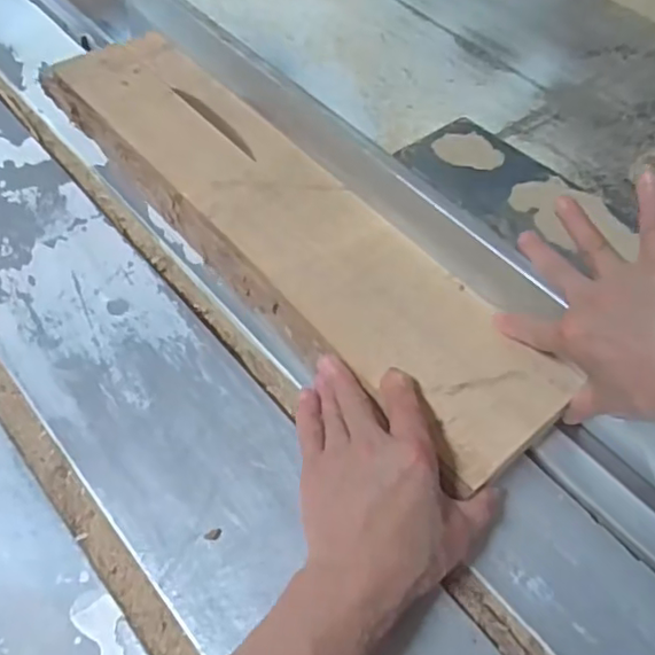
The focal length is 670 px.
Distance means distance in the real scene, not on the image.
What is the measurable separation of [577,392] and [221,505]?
253mm

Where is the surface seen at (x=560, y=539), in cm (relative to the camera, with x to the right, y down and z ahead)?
(15.4, 14.0, 44.4)

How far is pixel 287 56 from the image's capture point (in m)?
0.74

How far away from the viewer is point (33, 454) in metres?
0.45

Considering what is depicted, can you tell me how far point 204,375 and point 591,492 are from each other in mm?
293

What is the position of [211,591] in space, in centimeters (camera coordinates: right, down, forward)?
(-7.1, 16.2, 41.0)

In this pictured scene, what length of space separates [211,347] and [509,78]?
1.577 ft

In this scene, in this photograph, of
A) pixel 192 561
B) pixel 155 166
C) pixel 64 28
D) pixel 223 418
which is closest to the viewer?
pixel 192 561

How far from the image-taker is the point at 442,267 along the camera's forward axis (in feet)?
1.72

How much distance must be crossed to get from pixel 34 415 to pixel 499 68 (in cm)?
61.7

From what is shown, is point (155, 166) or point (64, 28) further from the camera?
point (64, 28)

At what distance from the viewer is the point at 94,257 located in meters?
0.56

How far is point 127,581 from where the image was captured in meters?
0.41

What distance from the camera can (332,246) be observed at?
0.53 m

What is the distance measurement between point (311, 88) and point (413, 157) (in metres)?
0.18

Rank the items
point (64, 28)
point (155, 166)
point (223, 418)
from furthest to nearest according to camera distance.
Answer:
1. point (64, 28)
2. point (155, 166)
3. point (223, 418)

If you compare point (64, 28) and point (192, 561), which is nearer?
point (192, 561)

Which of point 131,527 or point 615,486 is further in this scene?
point 615,486

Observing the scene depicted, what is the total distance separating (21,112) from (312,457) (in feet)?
1.64

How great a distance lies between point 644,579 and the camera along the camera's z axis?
436 millimetres

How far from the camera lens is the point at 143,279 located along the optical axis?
0.55 meters

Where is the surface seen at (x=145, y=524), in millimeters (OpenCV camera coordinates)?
(-117, 127, 428)

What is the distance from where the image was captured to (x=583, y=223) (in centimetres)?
44.5
